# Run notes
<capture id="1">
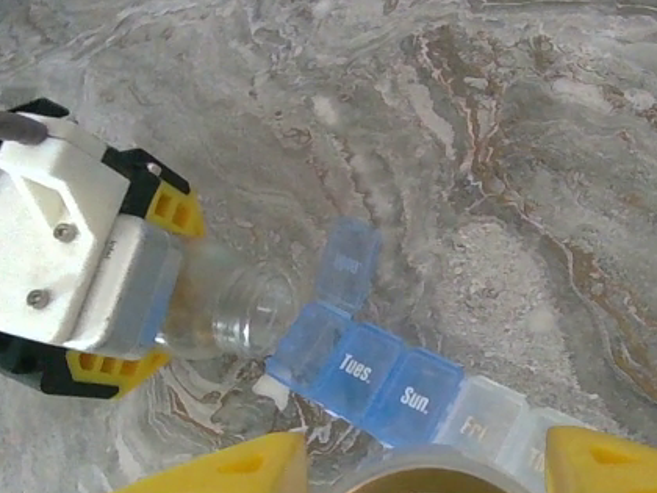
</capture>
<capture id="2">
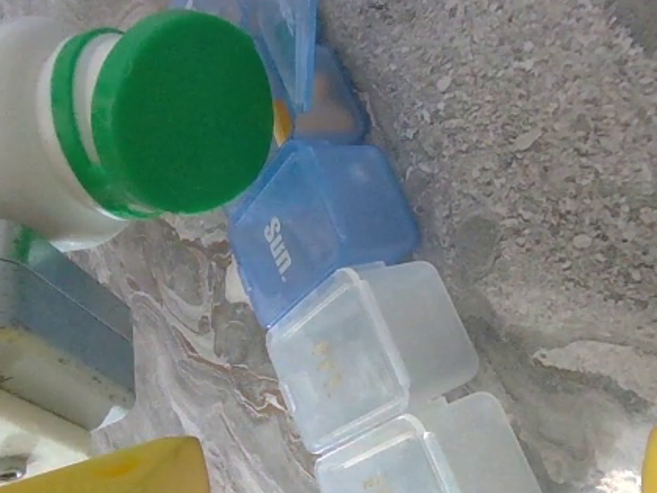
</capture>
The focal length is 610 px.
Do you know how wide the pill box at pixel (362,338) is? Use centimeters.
2.9 cm

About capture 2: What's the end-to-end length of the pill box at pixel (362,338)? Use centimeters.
4.1 cm

